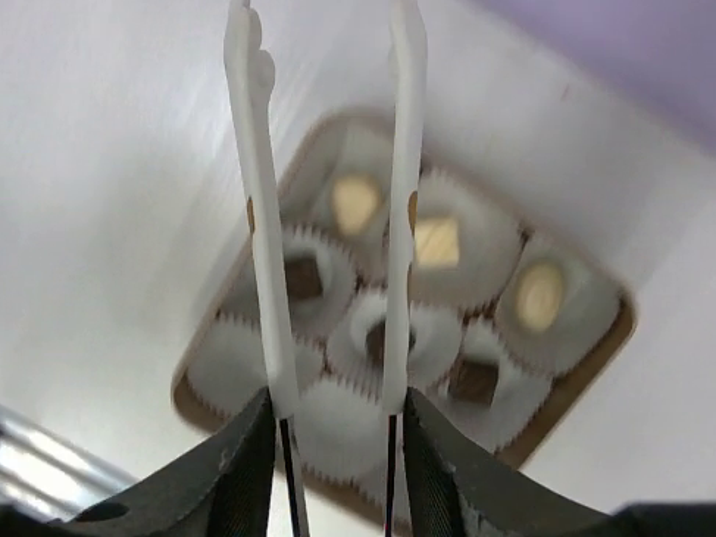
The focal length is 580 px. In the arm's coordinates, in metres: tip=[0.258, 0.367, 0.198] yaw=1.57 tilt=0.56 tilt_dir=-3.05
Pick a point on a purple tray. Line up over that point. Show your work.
Purple tray: pixel (710, 44)
Spot straight below the gripper: (357, 265)
Offset right in the image: about 0.176 m
Offset up in the image: about 0.109 m
Image right, in the arm's axes = (cos(yaw), sin(yaw)) = (cos(1.57), sin(1.57)) = (0.001, 1.000)
Image up, in the arm's axes = (-sin(yaw), cos(yaw)) = (-1.000, 0.001)
Move = offset right * image right + offset up * image up = 0.176 * (0.001, 1.000) + 0.109 * (-1.000, 0.001) = (-0.109, 0.176) m
Target = tip + move = (0.258, 0.367) + (-0.109, 0.176) = (0.149, 0.543) m
Distance to move = sqrt((-0.109)^2 + 0.176^2) = 0.207 m
Lined up before moving (within 0.02 m)? 0.207 >= 0.02, so no
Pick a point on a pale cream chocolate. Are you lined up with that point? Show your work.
Pale cream chocolate: pixel (541, 284)
Spot straight below the gripper: (357, 265)
Offset right in the image: about 0.100 m
Offset up in the image: about -0.012 m
Image right, in the arm's axes = (cos(yaw), sin(yaw)) = (cos(1.57), sin(1.57)) = (0.001, 1.000)
Image up, in the arm's axes = (-sin(yaw), cos(yaw)) = (-1.000, 0.001)
Move = offset right * image right + offset up * image up = 0.100 * (0.001, 1.000) + (-0.012) * (-1.000, 0.001) = (0.012, 0.100) m
Target = tip + move = (0.258, 0.367) + (0.012, 0.100) = (0.270, 0.467) m
Distance to move = sqrt(0.012^2 + 0.100^2) = 0.101 m
Lined up (within 0.02 m)? 0.101 >= 0.02, so no
